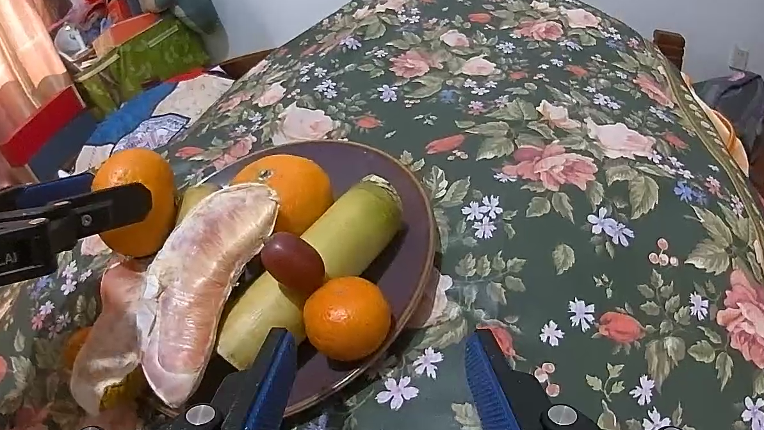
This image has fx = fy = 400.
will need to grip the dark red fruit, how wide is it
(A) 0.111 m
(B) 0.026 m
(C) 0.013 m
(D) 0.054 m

B

